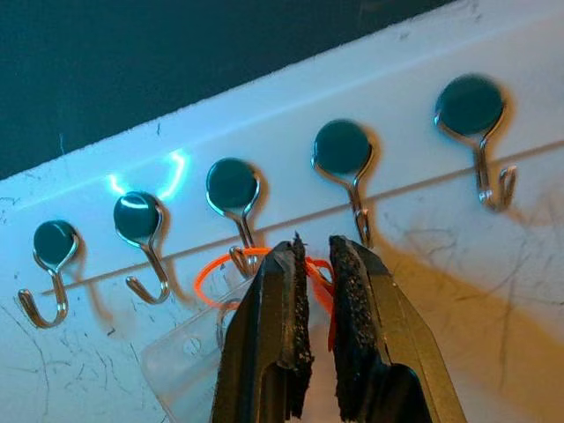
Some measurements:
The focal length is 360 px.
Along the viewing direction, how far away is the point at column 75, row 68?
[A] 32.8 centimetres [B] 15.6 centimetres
[B]
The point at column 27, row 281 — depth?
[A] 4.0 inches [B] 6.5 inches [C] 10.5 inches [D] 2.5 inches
[B]
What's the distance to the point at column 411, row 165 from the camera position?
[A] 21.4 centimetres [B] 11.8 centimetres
[B]
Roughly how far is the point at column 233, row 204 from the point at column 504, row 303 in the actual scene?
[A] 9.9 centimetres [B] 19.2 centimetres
[A]
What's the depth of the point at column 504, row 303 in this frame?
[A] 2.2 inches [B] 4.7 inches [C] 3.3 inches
[B]
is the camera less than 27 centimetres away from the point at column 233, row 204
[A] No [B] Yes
[B]
